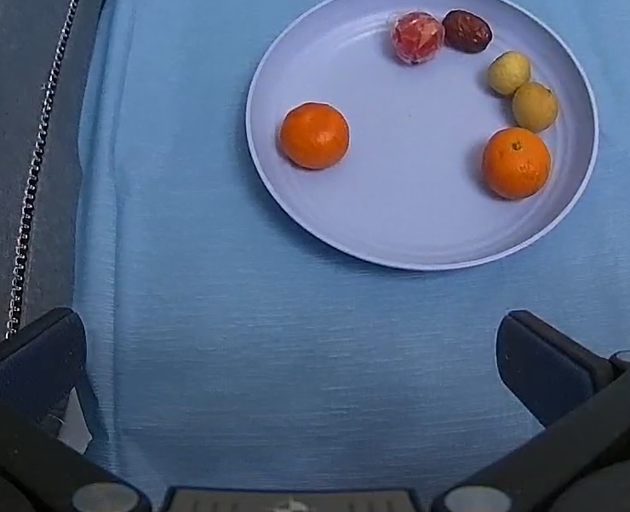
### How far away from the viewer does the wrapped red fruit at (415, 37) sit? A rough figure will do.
359 mm

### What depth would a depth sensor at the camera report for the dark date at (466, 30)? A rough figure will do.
365 mm

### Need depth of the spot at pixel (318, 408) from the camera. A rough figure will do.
306 mm

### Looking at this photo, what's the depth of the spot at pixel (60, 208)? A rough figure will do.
335 mm

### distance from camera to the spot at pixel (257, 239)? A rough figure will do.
343 mm

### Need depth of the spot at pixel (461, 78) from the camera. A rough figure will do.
369 mm

